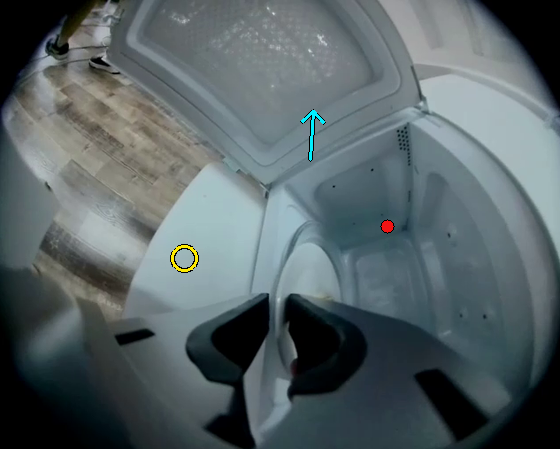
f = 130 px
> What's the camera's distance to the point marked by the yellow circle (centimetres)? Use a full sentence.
The picture puts the point marked by the yellow circle at a depth of 10.2 cm.
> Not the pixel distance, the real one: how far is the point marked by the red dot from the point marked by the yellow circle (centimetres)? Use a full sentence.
The point marked by the red dot and the point marked by the yellow circle are 36.1 cm apart.
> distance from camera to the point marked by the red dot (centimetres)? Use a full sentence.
The camera sees the point marked by the red dot at a depth of 25.3 cm.
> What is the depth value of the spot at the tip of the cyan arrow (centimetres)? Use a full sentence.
The spot at the tip of the cyan arrow has a depth from the camera of 11.3 cm.
